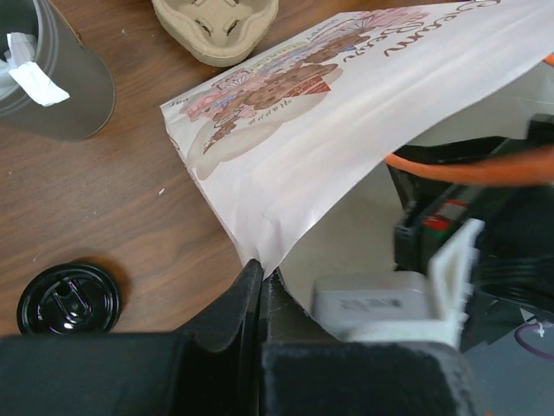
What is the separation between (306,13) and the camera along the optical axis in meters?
0.39

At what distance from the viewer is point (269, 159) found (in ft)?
0.52

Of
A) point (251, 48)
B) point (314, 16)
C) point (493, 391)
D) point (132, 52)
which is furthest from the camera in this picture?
point (493, 391)

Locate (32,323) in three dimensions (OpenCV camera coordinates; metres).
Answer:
(-0.245, 0.111, 0.327)

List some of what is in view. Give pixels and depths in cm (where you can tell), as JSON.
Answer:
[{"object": "grey tumbler", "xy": [61, 78], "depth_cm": 23.9}, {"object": "white paper bag", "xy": [320, 113]}, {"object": "loose black lid", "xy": [68, 299], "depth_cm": 34.7}]

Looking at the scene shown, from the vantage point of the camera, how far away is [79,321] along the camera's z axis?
347mm

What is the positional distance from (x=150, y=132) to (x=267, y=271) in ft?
0.98

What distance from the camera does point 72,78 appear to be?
25.4 centimetres

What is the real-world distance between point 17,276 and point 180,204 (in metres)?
0.18

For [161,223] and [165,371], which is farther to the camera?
[161,223]

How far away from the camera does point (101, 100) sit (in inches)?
12.80

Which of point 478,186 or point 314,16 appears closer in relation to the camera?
point 478,186

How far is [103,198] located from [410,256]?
338 millimetres

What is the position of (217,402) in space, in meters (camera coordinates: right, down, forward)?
(-0.011, 0.031, 0.054)

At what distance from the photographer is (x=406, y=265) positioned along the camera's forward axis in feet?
0.47

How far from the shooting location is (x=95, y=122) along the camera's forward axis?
339mm

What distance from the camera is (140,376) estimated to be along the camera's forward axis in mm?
31

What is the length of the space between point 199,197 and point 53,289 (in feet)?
0.57
